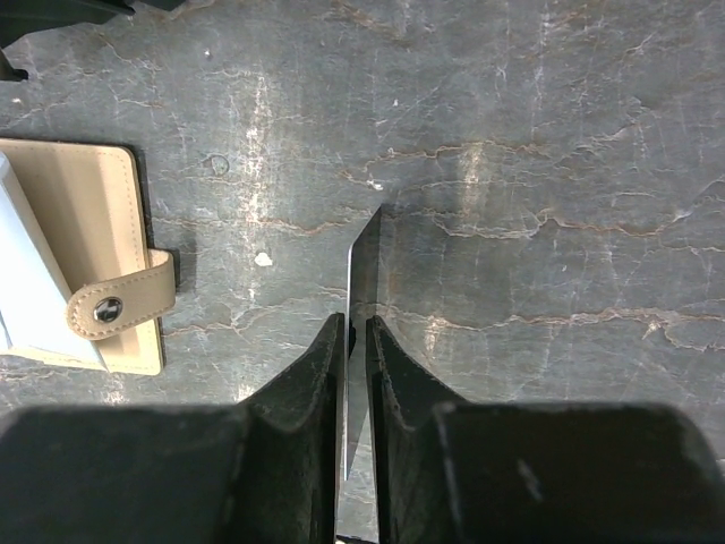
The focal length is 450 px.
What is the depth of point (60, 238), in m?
0.190
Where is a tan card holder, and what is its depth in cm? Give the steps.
Pixel: (82, 187)
Opposite edges: (63, 143), (152, 374)
Size in the image = √((152 - 63)² + (374 - 143)²) = 248 px
Physical size ≈ 10.7 cm
Depth = focal length × physical size / size in the image = 450 × 10.7 / 248 = 19.4 cm
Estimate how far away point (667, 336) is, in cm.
17.5
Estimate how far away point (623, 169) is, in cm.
15.5
